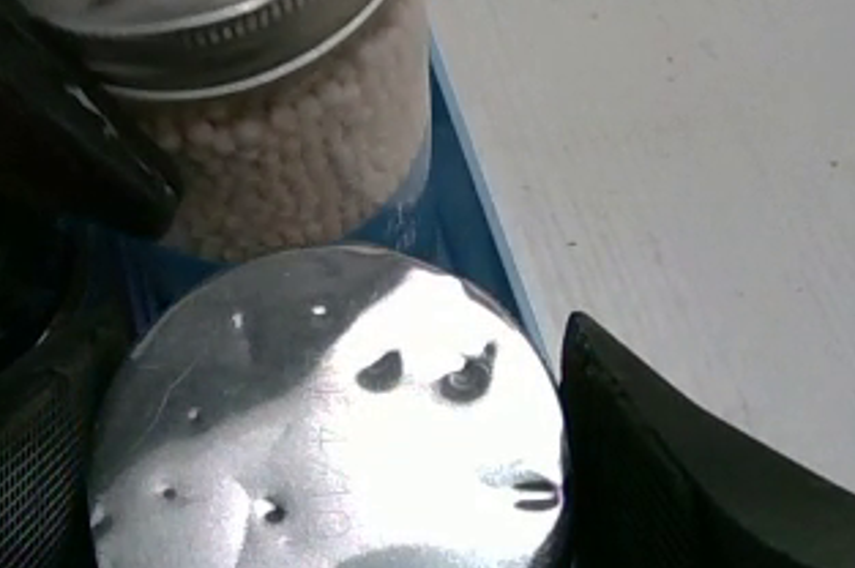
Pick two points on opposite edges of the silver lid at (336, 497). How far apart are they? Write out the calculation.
Real span ≈ 5.3 cm
Endpoints: (94, 497), (564, 497)
Apparent span = 564 - 94 = 470 px
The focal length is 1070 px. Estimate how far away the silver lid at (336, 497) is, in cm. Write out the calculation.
Depth = focal length · real span / apparent span = 1070 · 5.3 / 470 = 12.1 cm
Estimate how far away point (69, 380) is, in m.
0.118
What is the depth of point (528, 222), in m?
0.304
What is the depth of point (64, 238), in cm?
19.3
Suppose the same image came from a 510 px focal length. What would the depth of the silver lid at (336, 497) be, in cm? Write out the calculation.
Depth = focal length · real span / apparent span = 510 · 5.3 / 470 = 5.8 cm
